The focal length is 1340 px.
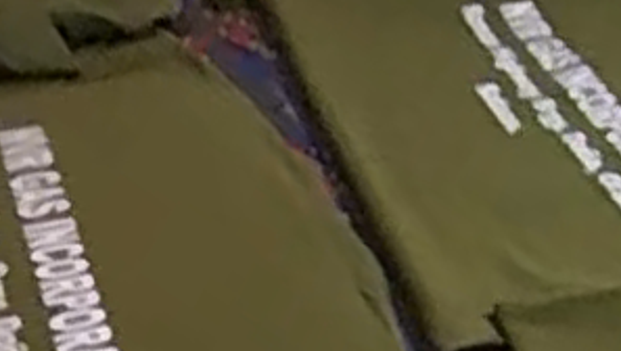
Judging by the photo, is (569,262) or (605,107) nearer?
(569,262)

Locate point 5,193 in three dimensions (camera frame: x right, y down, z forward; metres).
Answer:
(-0.177, 0.010, 0.788)

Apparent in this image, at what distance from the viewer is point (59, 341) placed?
0.688m

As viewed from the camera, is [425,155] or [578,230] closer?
[578,230]

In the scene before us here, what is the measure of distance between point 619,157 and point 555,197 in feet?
0.173

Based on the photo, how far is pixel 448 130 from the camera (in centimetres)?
95.9

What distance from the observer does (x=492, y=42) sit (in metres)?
1.009

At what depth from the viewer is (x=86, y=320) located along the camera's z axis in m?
0.699

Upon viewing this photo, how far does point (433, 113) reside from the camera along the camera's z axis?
0.967m

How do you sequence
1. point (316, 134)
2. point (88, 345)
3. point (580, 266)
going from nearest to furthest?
1. point (88, 345)
2. point (580, 266)
3. point (316, 134)

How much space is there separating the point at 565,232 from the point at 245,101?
230 millimetres

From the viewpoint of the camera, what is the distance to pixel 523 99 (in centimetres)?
93.2

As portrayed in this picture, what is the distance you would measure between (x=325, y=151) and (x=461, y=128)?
0.120 meters

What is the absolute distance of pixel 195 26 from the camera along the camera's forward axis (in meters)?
1.031

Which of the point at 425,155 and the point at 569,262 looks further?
the point at 425,155

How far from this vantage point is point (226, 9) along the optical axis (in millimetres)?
1020

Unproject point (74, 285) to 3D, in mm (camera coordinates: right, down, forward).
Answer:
(-126, 59, 723)

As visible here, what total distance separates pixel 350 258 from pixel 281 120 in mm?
185

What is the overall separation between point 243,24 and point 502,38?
19.6 centimetres

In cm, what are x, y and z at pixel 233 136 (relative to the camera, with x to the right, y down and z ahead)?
(-4.9, -2.5, 85.7)

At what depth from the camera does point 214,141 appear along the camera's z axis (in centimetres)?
86.1

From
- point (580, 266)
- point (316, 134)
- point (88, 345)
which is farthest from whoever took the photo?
point (316, 134)

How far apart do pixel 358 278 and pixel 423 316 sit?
1.68 inches
